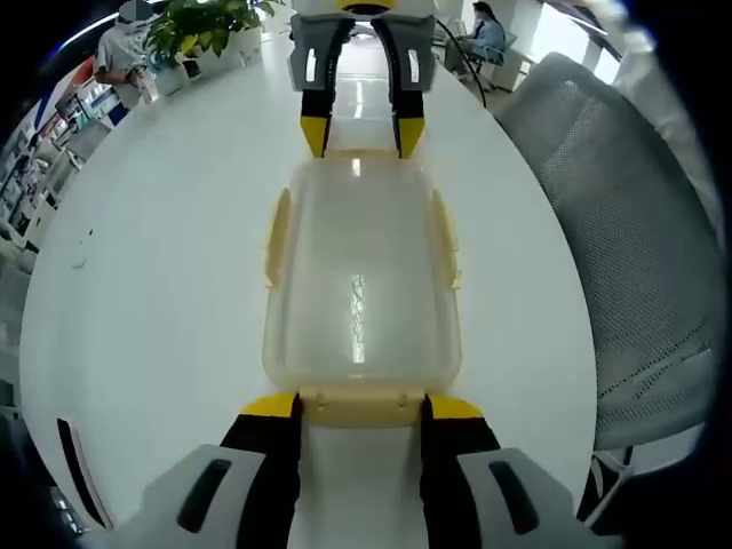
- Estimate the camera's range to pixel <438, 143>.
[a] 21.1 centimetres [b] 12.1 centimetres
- a
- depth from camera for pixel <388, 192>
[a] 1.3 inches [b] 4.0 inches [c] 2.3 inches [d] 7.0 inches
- d
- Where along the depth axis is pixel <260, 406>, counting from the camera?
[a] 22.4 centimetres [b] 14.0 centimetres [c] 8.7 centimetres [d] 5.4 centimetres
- c
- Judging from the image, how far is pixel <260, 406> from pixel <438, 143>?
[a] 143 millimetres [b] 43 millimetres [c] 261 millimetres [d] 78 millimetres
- c
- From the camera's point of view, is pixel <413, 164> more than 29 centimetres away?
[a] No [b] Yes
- a
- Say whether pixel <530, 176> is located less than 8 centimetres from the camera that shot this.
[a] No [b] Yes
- a
